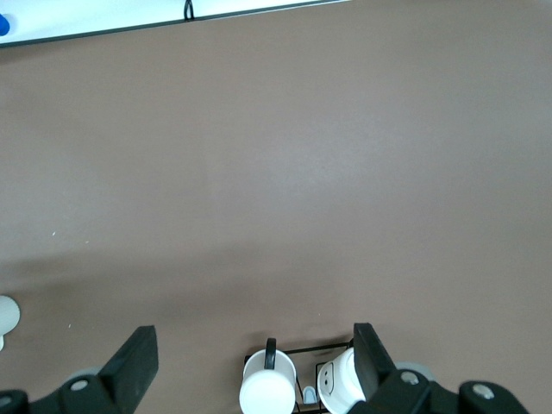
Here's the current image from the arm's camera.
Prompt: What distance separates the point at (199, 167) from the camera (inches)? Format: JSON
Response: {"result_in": 25.1}

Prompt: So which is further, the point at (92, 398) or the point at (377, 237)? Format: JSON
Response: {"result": "point at (377, 237)"}

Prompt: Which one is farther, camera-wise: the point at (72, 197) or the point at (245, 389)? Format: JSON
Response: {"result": "point at (72, 197)"}

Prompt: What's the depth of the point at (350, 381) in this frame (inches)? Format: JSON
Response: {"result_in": 19.0}

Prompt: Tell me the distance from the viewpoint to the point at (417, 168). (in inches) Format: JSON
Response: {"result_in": 25.1}

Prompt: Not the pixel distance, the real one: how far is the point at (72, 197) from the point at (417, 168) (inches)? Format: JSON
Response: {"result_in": 26.3}

